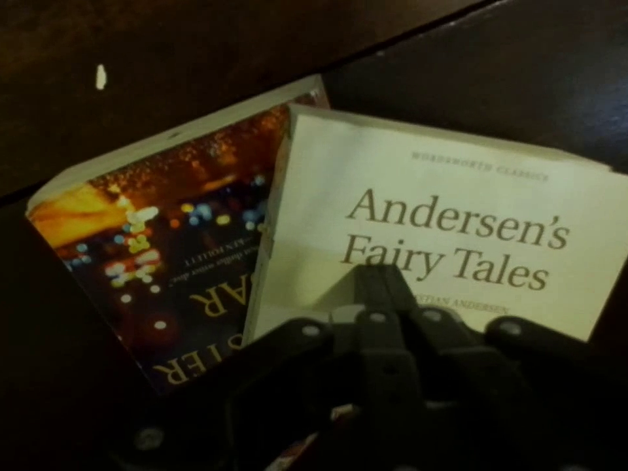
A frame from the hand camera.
deeper of pixel (17, 75) and pixel (1, 430)	pixel (1, 430)
dark book pixel	(160, 254)
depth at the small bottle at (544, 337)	can't see any small bottle
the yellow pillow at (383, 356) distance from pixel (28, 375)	can't see any yellow pillow
distance from pixel (215, 361) to pixel (611, 80)	207 millimetres
